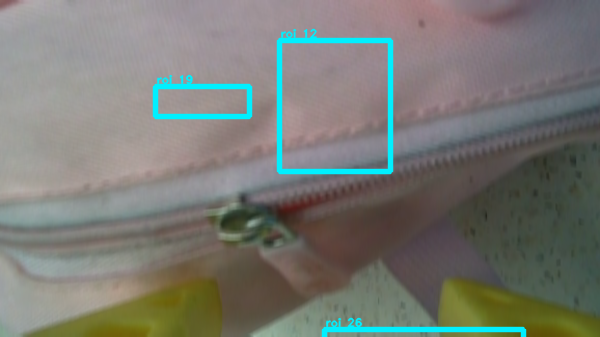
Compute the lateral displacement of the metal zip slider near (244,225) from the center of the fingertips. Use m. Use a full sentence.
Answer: Compared with the fingertips, the metal zip slider near (244,225) sits off to the side by 0.016 m left.
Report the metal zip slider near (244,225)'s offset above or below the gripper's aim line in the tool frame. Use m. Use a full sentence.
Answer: In tool coordinates, the vertical delta from the gripper's pointing axis to the metal zip slider near (244,225) is 0.027 m up.
